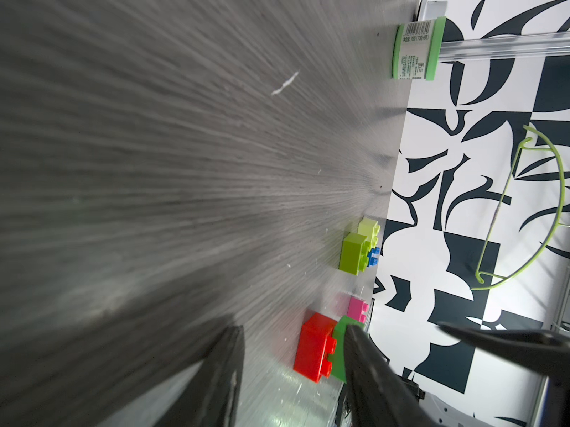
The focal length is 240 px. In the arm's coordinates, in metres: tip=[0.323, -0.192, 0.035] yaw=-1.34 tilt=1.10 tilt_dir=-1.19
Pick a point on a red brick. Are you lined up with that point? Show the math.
Red brick: at (312, 345)
Where the gripper would land if lowered straight down: (247, 321)
Gap right in the picture ≈ 0.055 m
Gap up in the picture ≈ -0.063 m
Picture right, in the arm's axes = (cos(yaw), sin(yaw)) = (cos(-1.34), sin(-1.34)) = (0.229, -0.973)
Picture up, in the arm's axes = (-sin(yaw), cos(yaw)) = (0.973, 0.229)
Move = gap right * picture right + gap up * picture up = 0.055 * (0.229, -0.973) + (-0.063) * (0.973, 0.229) = (-0.049, -0.068) m
Target = tip + move = (0.323, -0.192) + (-0.049, -0.068) = (0.274, -0.260) m
Length of the move = sqrt((-0.049)^2 + (-0.068)^2) = 0.084 m
Lined up (within 0.02 m)? 0.084 >= 0.02, so no
